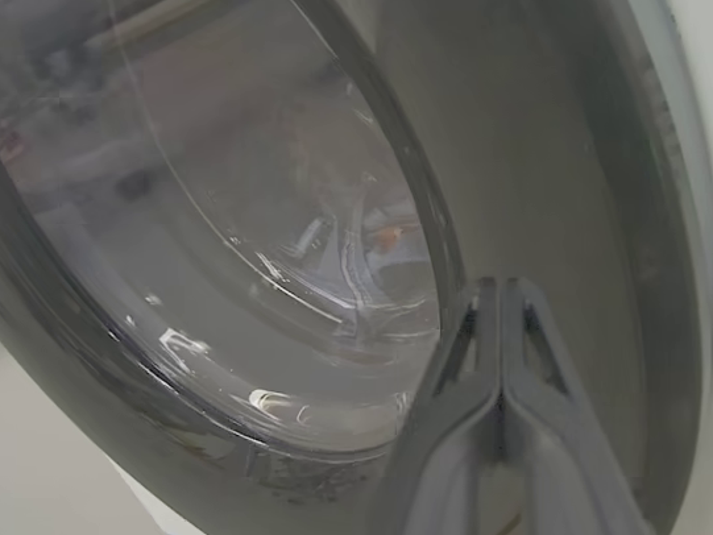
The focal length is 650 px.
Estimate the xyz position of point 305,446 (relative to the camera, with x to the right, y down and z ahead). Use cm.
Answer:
(-3.0, 10.2, 38.7)

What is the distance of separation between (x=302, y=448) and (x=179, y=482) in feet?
0.339

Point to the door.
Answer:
[190, 152]

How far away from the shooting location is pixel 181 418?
1.411ft

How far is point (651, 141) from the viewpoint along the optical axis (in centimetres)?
13.4

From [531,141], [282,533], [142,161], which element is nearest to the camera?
[531,141]

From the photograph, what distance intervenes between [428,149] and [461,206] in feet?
0.059

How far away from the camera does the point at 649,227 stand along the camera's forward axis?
0.467 ft

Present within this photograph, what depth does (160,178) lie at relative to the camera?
1.512ft

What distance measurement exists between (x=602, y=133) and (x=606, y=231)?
24 mm

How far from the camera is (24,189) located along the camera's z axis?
1.405 feet

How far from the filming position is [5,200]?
428mm

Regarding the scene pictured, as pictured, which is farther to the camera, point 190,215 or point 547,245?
point 190,215

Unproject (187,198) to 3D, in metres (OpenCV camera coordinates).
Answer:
(-0.115, -0.048, 0.471)

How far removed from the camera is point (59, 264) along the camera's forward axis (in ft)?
1.459

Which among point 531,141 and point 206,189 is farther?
point 206,189

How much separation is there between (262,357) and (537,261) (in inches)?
11.72

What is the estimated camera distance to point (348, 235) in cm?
43.2
